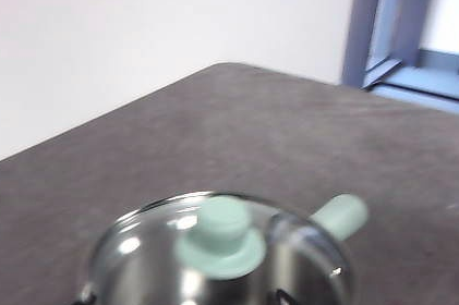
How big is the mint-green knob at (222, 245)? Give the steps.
Physical span ≈ 4.3 cm
Edges: (204, 274), (247, 208)
Span in pixels = √((247 − 204)² + (274 − 208)²) = 79 px
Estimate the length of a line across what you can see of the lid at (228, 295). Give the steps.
Physical span ≈ 14.5 cm
Edges: (97, 295), (355, 295)
Span in pixels = 355 − 97 = 258 px
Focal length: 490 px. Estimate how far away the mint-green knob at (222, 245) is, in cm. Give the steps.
Depth = focal length × physical span ÷ span in pixels = 490 × 4.3 ÷ 79 = 26.7 cm
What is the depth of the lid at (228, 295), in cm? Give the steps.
Depth = focal length × physical span ÷ span in pixels = 490 × 14.5 ÷ 258 = 27.5 cm
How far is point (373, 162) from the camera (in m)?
0.674
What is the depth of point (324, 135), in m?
0.746
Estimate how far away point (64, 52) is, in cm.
72.5
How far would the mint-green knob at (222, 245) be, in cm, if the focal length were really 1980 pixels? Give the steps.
Depth = focal length × physical span ÷ span in pixels = 1980 × 4.3 ÷ 79 = 107.8 cm
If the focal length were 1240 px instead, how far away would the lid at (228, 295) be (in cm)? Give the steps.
Depth = focal length × physical span ÷ span in pixels = 1240 × 14.5 ÷ 258 = 69.7 cm
